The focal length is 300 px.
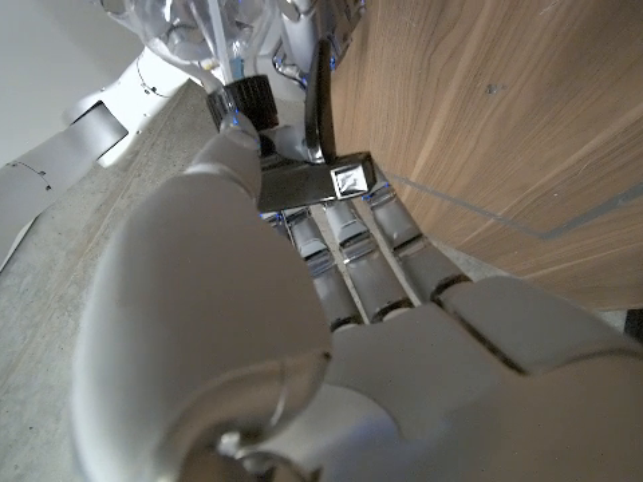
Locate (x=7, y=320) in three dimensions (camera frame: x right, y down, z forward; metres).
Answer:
(-1.009, 0.235, 0.882)

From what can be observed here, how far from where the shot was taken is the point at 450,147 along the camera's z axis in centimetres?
48.2

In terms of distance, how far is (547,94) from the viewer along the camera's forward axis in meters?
0.34

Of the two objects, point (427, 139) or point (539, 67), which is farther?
point (427, 139)

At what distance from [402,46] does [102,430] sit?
0.43 m

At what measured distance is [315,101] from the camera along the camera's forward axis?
129mm

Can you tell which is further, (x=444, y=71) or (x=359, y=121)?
(x=359, y=121)

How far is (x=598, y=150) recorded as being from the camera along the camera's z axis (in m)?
0.37

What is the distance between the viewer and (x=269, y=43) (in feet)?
0.46

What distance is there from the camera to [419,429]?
0.05 metres

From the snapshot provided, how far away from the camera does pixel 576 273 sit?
619 millimetres

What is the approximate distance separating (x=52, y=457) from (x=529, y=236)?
1330 mm

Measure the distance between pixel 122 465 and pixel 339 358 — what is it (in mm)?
40

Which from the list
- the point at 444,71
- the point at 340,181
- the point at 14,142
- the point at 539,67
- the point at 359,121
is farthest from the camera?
the point at 14,142

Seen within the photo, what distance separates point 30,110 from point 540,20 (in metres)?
1.17

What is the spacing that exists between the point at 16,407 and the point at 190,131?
960 mm

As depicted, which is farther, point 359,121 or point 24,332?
point 24,332

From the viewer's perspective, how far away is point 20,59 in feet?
2.48

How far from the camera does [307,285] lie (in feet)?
0.21

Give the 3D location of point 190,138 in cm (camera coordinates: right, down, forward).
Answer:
(-46.0, -32.9, 102.2)

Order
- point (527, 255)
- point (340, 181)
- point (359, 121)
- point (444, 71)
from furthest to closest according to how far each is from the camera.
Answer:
point (527, 255) > point (359, 121) > point (444, 71) > point (340, 181)

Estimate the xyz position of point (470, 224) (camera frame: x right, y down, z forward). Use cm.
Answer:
(31.0, -3.2, 65.0)

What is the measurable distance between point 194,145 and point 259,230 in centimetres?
109.1
